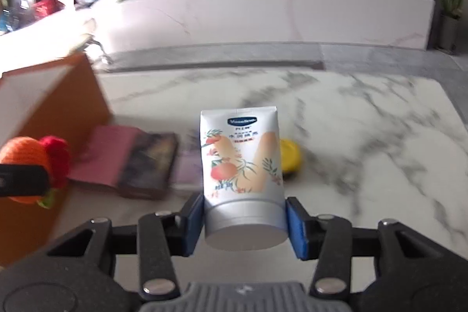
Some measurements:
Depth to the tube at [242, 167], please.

13.2 cm

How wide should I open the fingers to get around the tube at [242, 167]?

3.6 cm

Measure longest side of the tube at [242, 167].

7.0 cm

